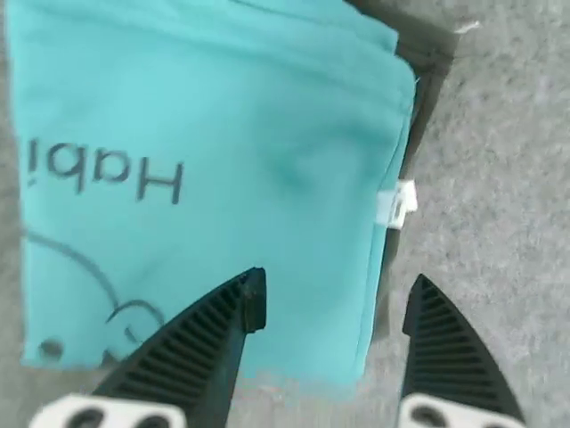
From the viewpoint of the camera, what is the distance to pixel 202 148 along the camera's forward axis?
15.9cm

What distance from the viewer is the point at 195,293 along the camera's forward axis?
0.172 m

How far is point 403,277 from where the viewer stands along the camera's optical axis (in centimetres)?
22.1

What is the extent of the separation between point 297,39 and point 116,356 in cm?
15.1

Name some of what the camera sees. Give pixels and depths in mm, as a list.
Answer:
- teal shirt (222, 169): 163 mm
- darker garment (428, 62): 176 mm

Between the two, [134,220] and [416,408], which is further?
[134,220]

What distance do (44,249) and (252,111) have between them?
9.8 centimetres

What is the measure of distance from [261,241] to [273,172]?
1.16 inches

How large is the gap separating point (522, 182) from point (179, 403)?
0.213 m

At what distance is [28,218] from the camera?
0.510ft

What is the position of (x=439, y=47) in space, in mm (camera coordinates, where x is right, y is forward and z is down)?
(63, 174, -72)

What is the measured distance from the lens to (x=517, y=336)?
24.1cm

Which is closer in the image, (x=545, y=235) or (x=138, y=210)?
(x=138, y=210)

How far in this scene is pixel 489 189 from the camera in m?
0.220

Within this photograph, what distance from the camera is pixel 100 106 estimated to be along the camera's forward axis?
0.151 metres

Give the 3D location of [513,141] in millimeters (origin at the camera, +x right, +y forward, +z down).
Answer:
(118, 217, -39)

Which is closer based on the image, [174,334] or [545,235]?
[174,334]

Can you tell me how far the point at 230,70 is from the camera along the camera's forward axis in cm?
15.5
